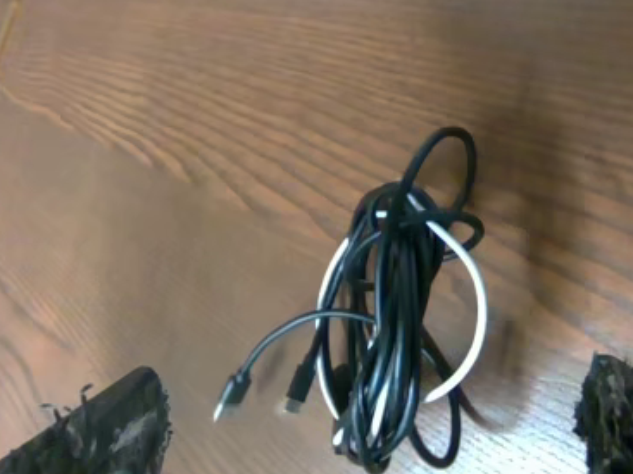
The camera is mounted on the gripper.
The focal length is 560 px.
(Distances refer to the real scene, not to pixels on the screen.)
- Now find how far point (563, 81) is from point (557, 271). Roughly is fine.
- Somewhere around 0.09 m.
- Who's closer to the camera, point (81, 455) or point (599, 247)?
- Point (81, 455) is nearer.
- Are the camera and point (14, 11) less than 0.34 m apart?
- no
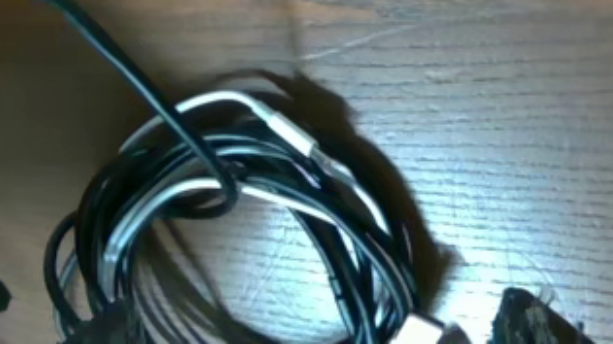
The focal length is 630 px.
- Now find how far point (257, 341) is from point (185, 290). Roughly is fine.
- Somewhere around 0.04 m.
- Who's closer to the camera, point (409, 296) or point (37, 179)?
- Point (409, 296) is nearer.
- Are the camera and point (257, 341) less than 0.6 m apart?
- yes
